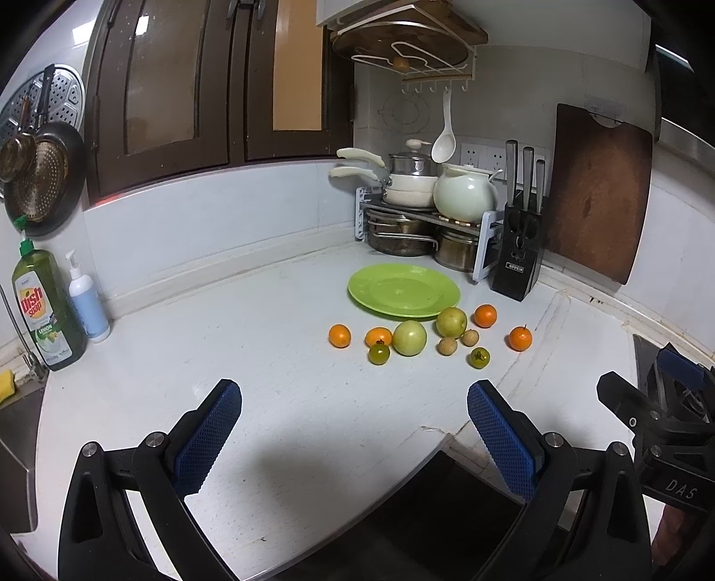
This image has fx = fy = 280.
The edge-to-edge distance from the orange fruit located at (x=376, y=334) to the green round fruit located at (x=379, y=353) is 12 mm.
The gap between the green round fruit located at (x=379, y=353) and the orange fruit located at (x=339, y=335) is 39 mm.
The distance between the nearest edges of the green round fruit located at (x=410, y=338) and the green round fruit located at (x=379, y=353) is 14 mm.
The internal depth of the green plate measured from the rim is 15 mm.
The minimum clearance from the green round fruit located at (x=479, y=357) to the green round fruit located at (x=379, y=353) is 114 mm.
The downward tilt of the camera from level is 28°.
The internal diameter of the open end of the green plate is 195 mm.
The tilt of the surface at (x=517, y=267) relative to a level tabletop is 80°.
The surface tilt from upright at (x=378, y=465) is 90°.
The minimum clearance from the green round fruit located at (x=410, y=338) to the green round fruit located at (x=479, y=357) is 67 mm.
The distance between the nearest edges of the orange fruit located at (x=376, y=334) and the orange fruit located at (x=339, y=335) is 22 mm.
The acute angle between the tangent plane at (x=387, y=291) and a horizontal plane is 2°.
